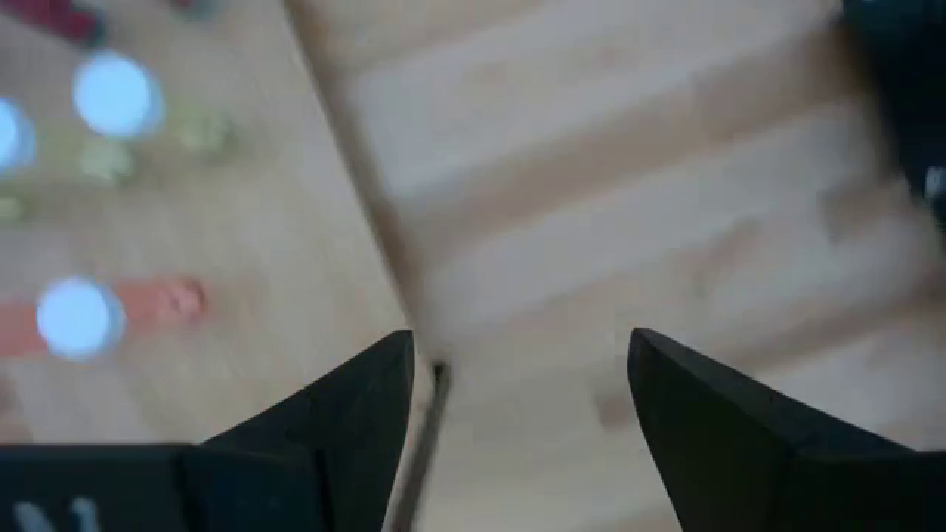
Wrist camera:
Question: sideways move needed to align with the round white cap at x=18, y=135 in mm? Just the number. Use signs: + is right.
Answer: -173

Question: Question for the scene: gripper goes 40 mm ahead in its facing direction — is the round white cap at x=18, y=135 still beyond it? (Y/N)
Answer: Y

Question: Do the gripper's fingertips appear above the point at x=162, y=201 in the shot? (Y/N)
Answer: N

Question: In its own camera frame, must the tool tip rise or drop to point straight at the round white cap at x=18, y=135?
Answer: up

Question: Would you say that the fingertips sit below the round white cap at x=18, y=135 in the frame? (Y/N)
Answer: Y

